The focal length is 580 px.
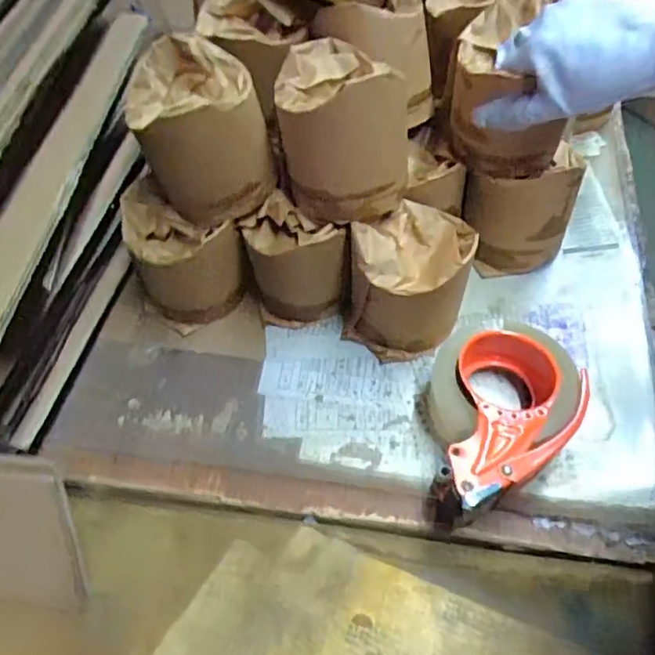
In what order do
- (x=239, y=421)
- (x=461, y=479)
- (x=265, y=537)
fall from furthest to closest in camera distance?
(x=239, y=421)
(x=265, y=537)
(x=461, y=479)

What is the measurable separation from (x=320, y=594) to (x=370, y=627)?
42 millimetres

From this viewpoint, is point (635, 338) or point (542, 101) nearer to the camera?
point (542, 101)

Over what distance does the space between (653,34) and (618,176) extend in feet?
1.045

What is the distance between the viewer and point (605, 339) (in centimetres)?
54.8

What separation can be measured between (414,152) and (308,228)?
149mm

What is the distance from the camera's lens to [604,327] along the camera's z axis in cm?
55.7

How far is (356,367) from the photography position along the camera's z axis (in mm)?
545

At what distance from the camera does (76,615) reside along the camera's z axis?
1.460ft

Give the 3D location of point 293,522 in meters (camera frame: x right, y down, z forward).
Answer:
(-0.027, 0.155, 0.465)

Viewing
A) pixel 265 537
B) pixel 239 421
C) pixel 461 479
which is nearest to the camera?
pixel 461 479

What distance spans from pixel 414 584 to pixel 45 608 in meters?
0.284

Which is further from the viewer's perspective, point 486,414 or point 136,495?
point 136,495

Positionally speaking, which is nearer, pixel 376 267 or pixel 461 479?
pixel 461 479

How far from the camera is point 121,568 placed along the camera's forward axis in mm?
460

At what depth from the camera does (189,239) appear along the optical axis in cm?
52.7

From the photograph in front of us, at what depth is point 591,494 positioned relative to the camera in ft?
1.514

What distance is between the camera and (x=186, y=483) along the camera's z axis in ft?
1.611

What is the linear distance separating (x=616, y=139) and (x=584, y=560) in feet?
1.658

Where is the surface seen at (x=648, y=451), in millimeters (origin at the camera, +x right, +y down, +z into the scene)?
(263, 102, 480)

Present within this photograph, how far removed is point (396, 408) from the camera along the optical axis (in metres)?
0.521

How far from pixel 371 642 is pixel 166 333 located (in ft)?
1.096

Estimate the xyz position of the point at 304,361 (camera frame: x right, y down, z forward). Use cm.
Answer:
(-2.2, 3.2, 55.3)
